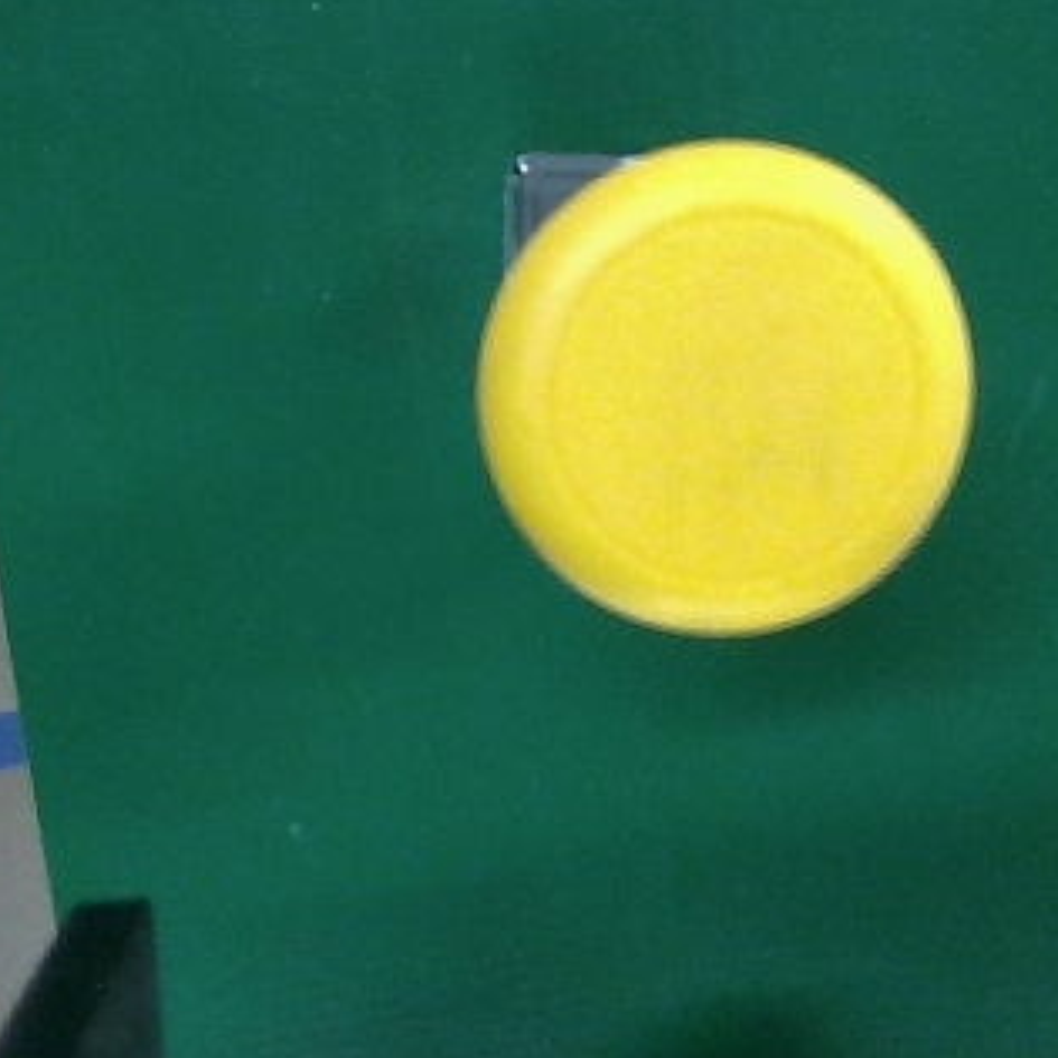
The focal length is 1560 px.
### Depth of the yellow button @ 727,347 from the viewer? (Unit: inches)
Approx. 5.4 inches.

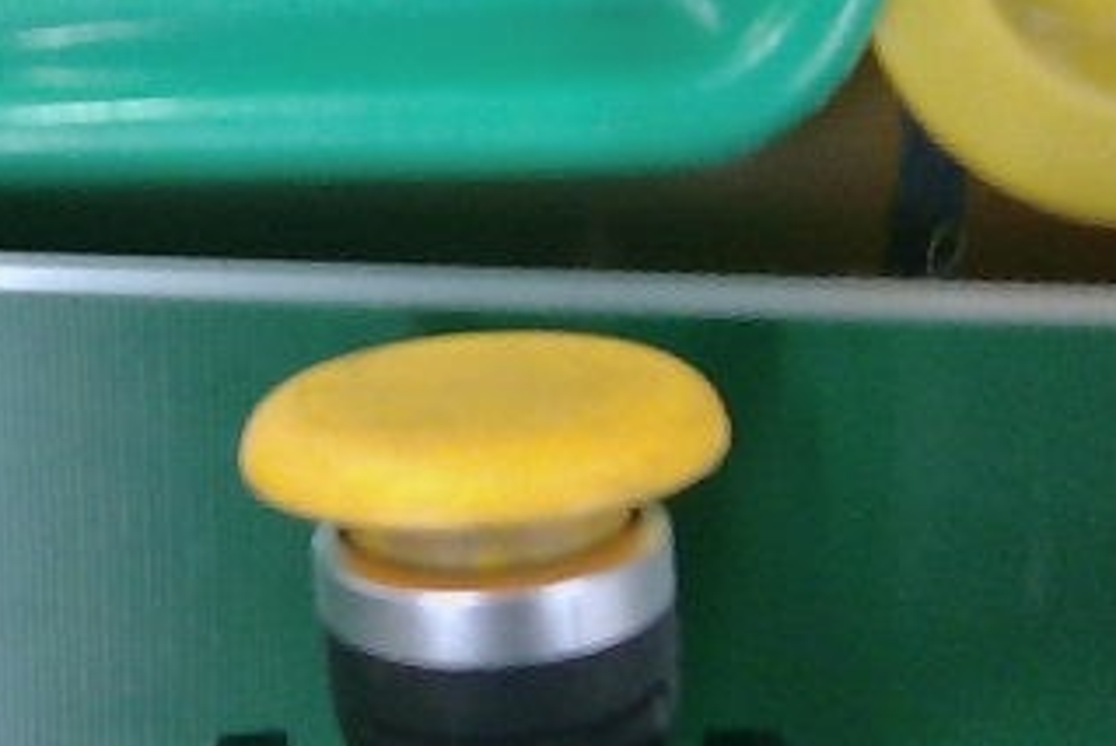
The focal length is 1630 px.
### Depth of the yellow button @ 474,443 from the viewer? (Unit: inches)
Approx. 5.2 inches.

